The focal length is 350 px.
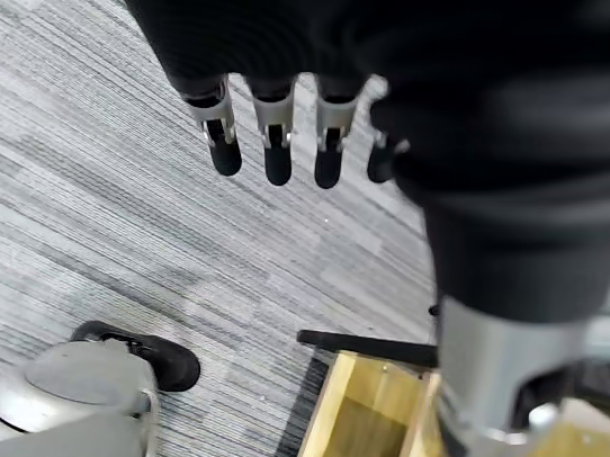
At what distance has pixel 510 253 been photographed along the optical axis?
0.040m

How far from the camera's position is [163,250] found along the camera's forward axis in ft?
1.813

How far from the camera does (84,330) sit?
0.490 meters

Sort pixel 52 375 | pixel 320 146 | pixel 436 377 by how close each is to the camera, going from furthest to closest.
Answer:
pixel 436 377
pixel 52 375
pixel 320 146

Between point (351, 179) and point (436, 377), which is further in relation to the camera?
point (351, 179)

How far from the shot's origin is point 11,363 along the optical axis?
1.516 feet

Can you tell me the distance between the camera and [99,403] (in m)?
0.208

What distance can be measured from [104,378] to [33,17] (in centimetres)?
57.8

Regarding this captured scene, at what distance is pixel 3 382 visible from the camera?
20.1 cm

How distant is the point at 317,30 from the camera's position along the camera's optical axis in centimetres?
5.9

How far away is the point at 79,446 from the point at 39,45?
0.604 meters

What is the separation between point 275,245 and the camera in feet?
2.050

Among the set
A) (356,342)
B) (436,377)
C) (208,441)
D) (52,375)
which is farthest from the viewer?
(208,441)

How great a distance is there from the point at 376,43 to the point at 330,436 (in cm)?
54.7

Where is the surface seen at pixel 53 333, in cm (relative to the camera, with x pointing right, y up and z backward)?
(-33.4, -14.1, -48.4)

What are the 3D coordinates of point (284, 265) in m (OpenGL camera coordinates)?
(-0.038, -0.066, -0.625)

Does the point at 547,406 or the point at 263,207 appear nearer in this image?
the point at 547,406

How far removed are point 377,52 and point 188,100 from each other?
0.269ft

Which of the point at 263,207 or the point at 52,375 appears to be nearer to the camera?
the point at 52,375

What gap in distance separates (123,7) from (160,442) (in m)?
0.678

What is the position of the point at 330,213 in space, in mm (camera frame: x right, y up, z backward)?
(49, 29, -683)

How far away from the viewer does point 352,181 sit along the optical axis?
0.717m

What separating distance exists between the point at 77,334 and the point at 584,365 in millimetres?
562
